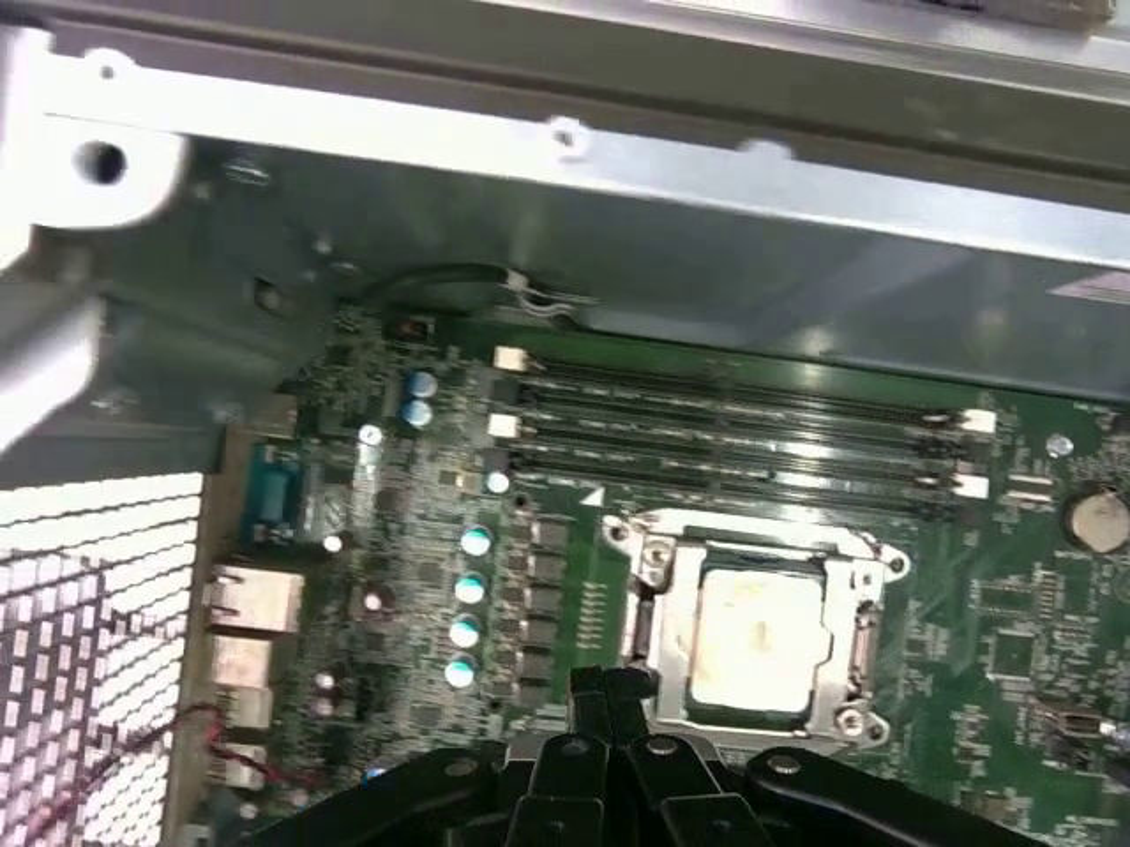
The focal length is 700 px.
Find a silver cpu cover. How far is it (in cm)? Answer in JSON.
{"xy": [754, 636], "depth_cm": 22.1}
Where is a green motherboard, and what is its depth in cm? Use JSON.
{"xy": [468, 454], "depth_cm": 22.5}
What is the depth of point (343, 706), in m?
0.216
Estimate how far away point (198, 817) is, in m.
0.200
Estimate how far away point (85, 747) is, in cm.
14.7
